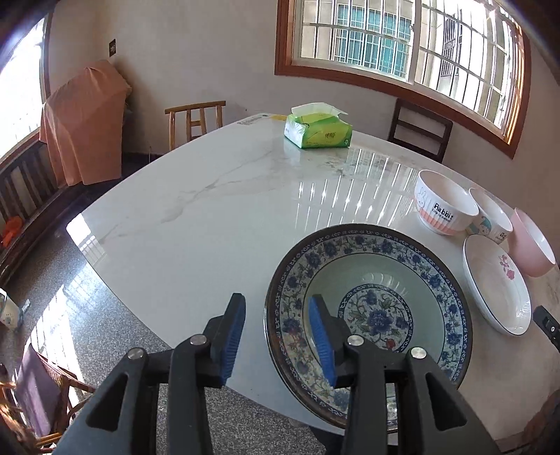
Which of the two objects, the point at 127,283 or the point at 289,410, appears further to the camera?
the point at 127,283

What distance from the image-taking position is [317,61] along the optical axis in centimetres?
92.7

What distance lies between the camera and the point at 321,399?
0.337ft

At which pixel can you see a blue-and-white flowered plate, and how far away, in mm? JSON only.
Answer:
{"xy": [370, 315], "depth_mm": 167}

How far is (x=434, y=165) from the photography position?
0.483 meters

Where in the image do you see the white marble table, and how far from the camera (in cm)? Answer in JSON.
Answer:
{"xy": [209, 209], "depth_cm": 27.3}

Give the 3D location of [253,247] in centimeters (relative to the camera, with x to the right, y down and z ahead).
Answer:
(-2.4, 0.6, 22.9)

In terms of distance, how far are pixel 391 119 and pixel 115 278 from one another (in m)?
1.270

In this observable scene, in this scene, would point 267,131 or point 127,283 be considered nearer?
point 127,283

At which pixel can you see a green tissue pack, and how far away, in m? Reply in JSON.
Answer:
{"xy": [316, 131], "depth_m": 0.405}

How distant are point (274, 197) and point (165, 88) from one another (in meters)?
1.754

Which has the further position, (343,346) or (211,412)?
(211,412)

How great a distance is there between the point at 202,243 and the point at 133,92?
2196 mm

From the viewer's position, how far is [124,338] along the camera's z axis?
2.455 ft

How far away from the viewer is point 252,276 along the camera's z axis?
0.204m

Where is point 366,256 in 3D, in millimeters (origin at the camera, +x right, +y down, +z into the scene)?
(91, 14, 203)

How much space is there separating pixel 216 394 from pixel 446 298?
82.2 centimetres

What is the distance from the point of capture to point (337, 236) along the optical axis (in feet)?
0.678

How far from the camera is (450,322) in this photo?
14.2cm

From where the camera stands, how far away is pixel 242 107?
1.191m
